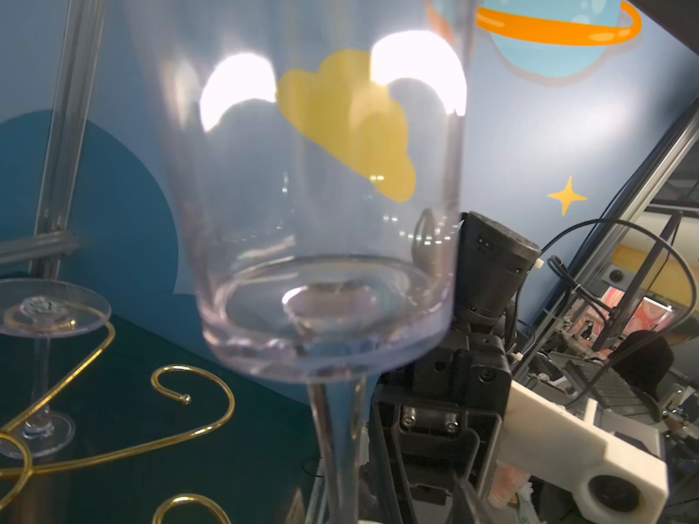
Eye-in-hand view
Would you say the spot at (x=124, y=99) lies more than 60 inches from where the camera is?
no
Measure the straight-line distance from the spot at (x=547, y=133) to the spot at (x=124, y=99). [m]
0.805 meters
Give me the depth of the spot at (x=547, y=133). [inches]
25.5 inches
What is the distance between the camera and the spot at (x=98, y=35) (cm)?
68.9 centimeters
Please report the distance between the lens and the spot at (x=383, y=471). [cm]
14.7 centimeters
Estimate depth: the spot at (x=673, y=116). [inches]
24.2 inches
